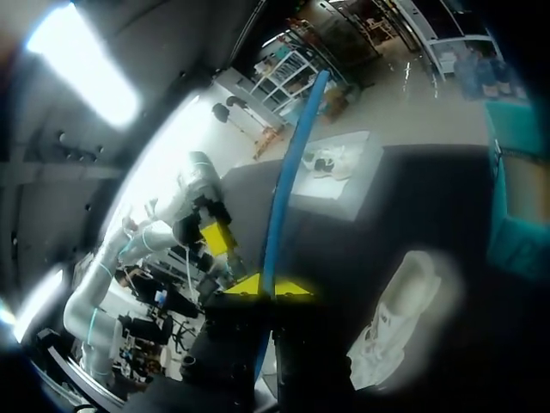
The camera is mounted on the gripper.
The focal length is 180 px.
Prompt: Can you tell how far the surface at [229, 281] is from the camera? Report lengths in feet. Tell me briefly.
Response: It's 6.4 feet away.

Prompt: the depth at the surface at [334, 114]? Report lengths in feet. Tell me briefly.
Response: About 9.1 feet.

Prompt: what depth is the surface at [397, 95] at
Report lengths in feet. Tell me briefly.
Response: That's 5.8 feet.

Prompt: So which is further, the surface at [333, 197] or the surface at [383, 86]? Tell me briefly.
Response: The surface at [383, 86] is deeper.

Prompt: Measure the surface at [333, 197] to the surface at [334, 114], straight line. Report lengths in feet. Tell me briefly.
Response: About 9.9 feet apart.

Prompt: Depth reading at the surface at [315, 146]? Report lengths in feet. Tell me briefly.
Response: I'd say 2.3 feet.

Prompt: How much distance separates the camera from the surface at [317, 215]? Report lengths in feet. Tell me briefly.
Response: Depth: 2.0 feet.

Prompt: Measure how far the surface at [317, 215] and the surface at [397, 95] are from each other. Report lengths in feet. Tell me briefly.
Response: It comes to 8.7 feet.

